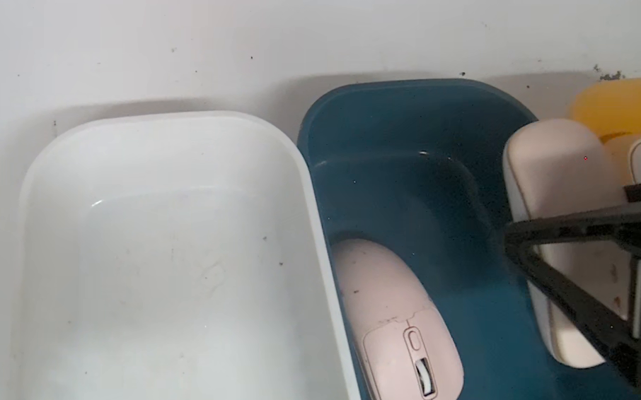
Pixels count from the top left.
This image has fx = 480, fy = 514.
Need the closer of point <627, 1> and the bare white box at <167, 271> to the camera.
That would be the bare white box at <167, 271>.

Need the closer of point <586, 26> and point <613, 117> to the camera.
That would be point <613, 117>.

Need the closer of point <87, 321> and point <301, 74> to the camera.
That would be point <87, 321>.

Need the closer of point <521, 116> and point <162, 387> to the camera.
That would be point <162, 387>.

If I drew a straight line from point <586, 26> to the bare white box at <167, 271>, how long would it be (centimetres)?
My estimate is 45.2 cm.

